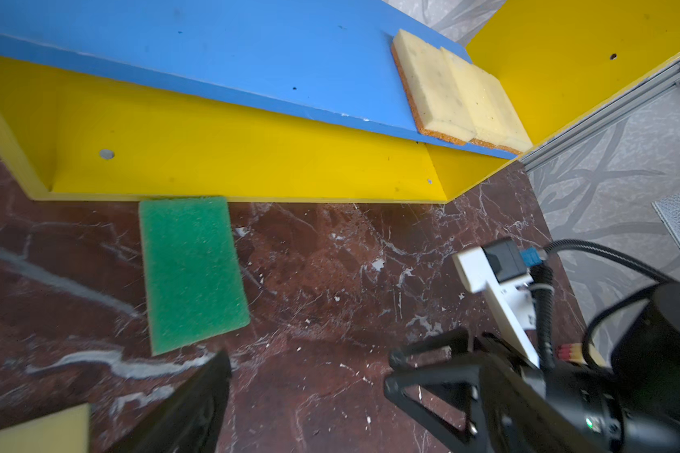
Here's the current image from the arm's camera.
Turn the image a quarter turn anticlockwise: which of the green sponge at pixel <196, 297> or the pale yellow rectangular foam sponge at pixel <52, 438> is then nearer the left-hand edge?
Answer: The green sponge.
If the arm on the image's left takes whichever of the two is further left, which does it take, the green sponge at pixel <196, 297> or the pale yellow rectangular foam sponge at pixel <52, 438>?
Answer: The pale yellow rectangular foam sponge.
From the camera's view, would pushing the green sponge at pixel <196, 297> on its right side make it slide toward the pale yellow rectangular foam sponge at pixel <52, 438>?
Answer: Yes.
